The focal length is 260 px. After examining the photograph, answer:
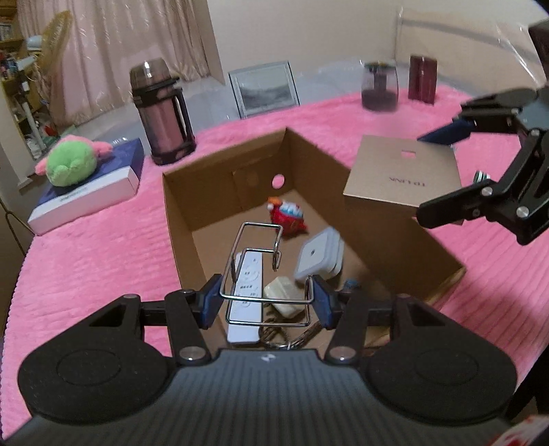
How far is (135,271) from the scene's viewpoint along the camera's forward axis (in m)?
0.388

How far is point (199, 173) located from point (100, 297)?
0.269 m

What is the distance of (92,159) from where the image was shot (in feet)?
1.808

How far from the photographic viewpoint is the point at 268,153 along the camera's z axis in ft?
1.328

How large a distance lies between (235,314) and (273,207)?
0.175 meters

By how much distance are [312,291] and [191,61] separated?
203.1cm

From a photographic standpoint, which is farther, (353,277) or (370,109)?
(370,109)

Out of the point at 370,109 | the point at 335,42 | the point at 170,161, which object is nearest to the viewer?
the point at 170,161

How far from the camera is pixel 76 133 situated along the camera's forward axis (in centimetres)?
145.0

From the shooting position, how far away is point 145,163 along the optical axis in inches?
26.95

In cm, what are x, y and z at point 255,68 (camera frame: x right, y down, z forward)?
(-4.5, -50.3, 77.1)

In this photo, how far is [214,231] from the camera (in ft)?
1.417

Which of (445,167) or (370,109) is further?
(370,109)

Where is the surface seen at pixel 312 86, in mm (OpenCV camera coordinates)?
(184, -549, 973)

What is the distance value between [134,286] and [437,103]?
1.078 meters

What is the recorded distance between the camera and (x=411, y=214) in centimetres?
14.7

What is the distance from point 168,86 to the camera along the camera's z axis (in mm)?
545

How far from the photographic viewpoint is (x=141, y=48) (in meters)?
1.472

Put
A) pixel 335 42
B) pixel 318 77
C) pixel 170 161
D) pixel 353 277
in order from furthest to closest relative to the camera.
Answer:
pixel 335 42, pixel 318 77, pixel 170 161, pixel 353 277

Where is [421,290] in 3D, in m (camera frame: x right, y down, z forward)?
(0.163, 0.078, 0.231)

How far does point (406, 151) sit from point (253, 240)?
0.276 meters

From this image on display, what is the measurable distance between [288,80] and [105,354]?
916mm

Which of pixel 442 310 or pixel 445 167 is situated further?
pixel 442 310
